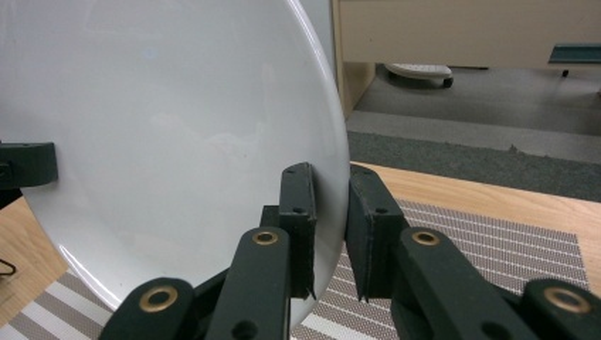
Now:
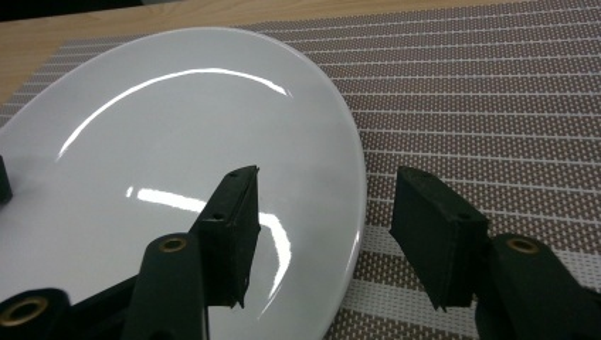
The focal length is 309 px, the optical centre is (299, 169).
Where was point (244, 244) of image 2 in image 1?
on the gripper
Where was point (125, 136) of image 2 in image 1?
hidden
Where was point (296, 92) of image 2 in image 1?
hidden
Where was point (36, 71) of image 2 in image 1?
hidden
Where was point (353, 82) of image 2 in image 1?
hidden
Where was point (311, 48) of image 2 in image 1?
hidden
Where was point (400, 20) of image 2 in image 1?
[423, 209]
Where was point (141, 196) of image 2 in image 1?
hidden
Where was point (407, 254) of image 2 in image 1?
on the gripper
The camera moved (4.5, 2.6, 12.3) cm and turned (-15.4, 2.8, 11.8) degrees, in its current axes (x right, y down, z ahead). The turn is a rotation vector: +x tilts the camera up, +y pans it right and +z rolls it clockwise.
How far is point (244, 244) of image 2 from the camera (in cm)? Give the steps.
In image 1: it moves with the camera, so can't triangulate
Depth ~ 7.9 cm
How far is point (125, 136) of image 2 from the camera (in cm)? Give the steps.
In image 1: hidden, so can't triangulate
Depth ~ 19.0 cm
